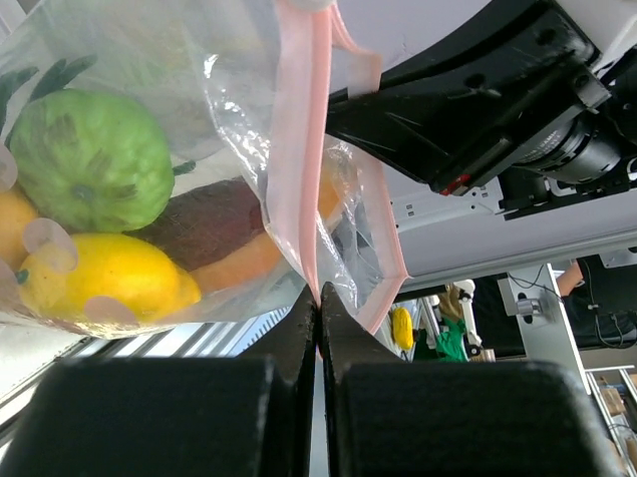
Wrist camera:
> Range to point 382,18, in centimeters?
About 74.1 centimeters
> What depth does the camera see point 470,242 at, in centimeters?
About 85.4 centimeters
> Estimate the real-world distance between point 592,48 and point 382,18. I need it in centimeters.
About 64.3 centimeters
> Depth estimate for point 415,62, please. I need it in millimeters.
About 213 millimeters
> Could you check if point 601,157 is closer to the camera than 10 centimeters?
No
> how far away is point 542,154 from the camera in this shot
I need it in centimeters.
About 25.5 centimeters
